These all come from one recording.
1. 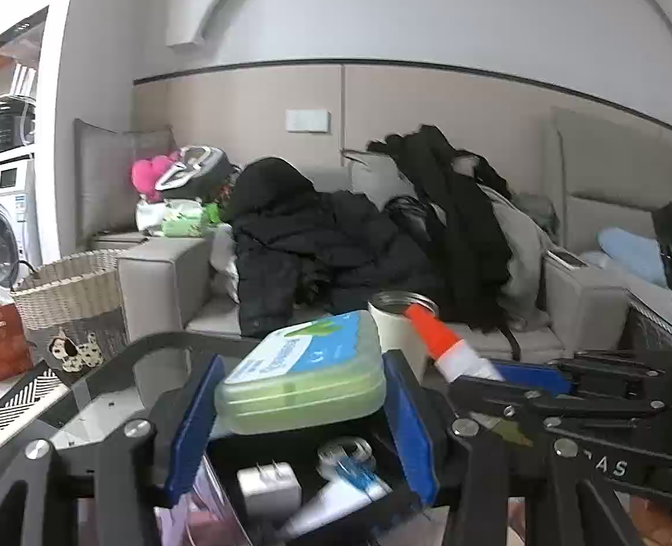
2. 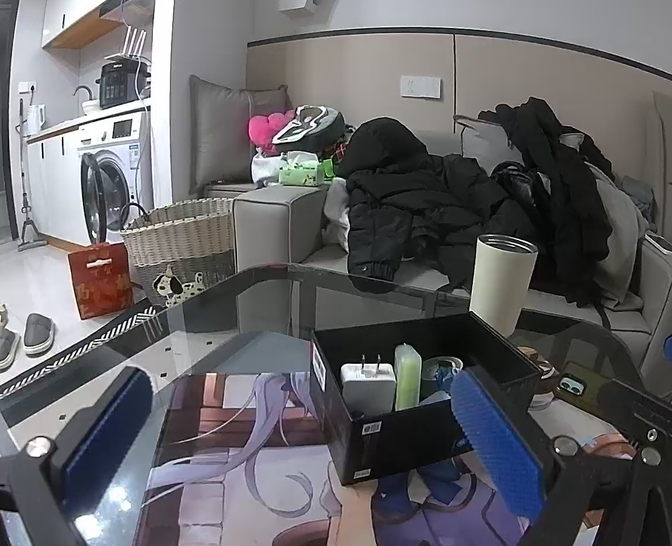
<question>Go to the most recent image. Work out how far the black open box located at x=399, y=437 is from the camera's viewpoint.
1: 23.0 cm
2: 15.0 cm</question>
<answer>1</answer>
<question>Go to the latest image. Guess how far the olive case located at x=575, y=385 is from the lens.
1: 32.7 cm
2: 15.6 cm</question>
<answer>1</answer>
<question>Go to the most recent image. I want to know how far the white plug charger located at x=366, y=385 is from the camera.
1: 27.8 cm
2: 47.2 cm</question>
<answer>1</answer>
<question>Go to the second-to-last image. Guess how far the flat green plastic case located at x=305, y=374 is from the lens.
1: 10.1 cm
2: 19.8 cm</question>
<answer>1</answer>
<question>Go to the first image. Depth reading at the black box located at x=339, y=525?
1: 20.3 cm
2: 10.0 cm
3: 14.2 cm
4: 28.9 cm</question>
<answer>1</answer>
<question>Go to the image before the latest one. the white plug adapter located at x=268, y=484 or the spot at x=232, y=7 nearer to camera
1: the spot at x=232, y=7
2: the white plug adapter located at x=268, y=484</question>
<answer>2</answer>
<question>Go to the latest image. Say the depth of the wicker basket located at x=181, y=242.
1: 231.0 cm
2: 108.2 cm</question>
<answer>2</answer>
